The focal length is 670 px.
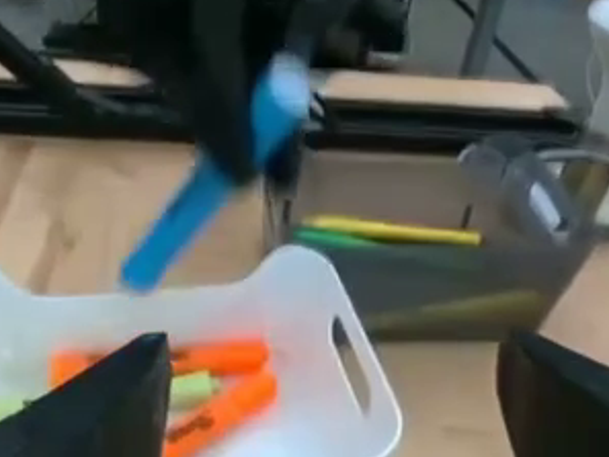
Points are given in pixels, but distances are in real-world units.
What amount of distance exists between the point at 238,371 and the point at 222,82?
0.646ft

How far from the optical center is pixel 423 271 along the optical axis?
0.400m

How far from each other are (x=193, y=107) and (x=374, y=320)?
231 millimetres

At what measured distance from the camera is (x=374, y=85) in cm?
72.7

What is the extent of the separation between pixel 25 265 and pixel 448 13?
3.111m

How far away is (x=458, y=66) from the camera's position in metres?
2.700

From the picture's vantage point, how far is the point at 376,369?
0.292 metres

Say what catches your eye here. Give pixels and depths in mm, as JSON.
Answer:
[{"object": "blue marker", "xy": [216, 179], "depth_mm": 225}]

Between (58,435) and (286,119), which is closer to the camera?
(58,435)

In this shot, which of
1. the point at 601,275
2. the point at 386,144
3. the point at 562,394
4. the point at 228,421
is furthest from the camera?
the point at 386,144

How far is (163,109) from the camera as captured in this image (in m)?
0.586

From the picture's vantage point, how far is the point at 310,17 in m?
0.251

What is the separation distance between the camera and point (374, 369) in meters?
0.294

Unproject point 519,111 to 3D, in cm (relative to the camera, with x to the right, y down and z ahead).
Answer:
(21.7, -11.8, 68.8)

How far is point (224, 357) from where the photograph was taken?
1.190 feet

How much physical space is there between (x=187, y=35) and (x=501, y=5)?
2418 mm

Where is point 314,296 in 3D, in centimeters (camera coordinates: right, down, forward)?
(0.5, 3.6, 35.2)

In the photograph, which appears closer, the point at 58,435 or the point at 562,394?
the point at 58,435
